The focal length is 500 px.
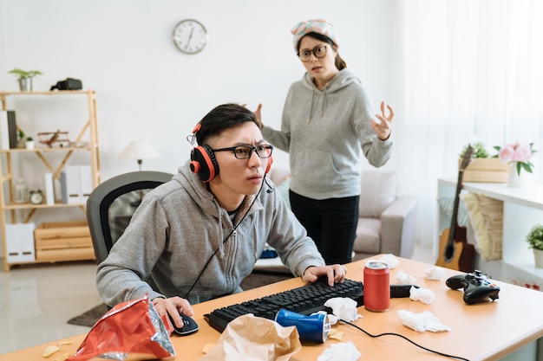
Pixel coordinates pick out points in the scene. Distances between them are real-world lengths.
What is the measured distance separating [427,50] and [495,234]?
198 centimetres

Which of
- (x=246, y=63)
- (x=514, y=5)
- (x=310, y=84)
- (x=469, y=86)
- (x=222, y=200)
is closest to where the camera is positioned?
(x=222, y=200)

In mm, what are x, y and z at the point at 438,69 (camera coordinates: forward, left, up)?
(4074, -1364, 907)

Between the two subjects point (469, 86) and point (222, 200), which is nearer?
point (222, 200)

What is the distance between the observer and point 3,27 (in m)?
4.25

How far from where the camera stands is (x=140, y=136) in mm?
4496

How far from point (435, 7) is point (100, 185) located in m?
3.42

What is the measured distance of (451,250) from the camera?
3057 mm

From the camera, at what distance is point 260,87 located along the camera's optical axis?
15.0 ft

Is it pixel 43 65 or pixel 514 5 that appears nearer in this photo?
pixel 514 5

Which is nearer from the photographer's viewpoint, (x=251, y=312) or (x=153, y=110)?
(x=251, y=312)

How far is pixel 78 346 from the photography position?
3.43 ft

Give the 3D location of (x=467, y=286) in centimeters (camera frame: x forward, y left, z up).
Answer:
(130, -51, -28)

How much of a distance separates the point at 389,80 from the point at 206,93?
1.70 meters

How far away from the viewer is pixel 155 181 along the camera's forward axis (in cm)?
166

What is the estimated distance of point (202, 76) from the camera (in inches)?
178

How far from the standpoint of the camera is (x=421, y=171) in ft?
14.3

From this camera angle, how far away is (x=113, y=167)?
4516 millimetres

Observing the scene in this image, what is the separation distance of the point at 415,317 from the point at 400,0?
3.90 metres

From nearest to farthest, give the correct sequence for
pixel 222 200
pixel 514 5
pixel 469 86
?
pixel 222 200
pixel 514 5
pixel 469 86

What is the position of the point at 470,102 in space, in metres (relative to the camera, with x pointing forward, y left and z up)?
(3.81, -1.52, 0.60)

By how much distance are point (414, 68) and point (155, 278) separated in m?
3.51

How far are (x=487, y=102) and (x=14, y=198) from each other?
393cm
